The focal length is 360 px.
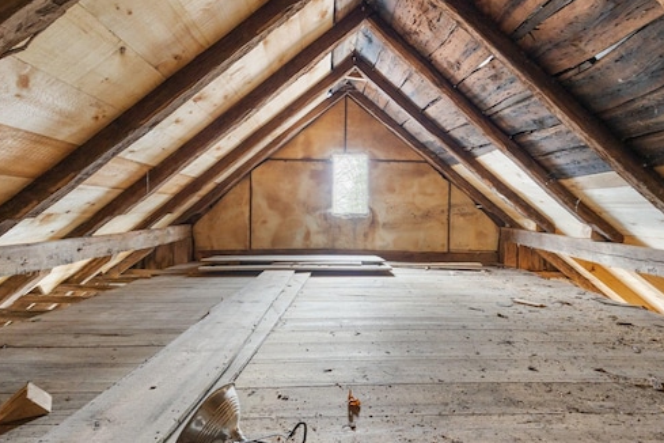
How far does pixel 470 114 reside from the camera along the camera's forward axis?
111 inches

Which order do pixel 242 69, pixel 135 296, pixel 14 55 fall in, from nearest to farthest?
pixel 14 55 → pixel 242 69 → pixel 135 296

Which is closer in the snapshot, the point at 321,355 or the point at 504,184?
the point at 321,355

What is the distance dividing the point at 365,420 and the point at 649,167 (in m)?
2.34

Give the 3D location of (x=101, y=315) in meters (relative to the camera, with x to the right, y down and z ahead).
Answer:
(-1.46, 0.60, 2.38)

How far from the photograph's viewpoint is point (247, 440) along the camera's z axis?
41.2 inches

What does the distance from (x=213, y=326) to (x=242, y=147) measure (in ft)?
7.18

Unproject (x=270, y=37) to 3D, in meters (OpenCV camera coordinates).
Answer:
(-0.36, -1.11, 2.19)

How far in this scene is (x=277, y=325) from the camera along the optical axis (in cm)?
217

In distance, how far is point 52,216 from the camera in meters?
2.37

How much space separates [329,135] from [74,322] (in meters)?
3.67

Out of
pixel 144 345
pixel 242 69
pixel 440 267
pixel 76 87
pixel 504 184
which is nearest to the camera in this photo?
pixel 76 87

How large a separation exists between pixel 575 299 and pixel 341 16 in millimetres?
2903

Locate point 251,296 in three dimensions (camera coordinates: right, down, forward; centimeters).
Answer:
(-59, 56, 272)

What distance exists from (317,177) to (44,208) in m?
3.44

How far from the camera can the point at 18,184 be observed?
6.02ft

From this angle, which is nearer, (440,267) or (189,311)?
(189,311)

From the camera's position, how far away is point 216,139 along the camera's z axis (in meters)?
2.65

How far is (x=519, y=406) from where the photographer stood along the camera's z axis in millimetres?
1267

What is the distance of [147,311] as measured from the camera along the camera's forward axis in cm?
249

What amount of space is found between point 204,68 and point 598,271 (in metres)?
4.77

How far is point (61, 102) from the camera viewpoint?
152 cm

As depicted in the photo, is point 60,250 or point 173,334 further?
point 60,250
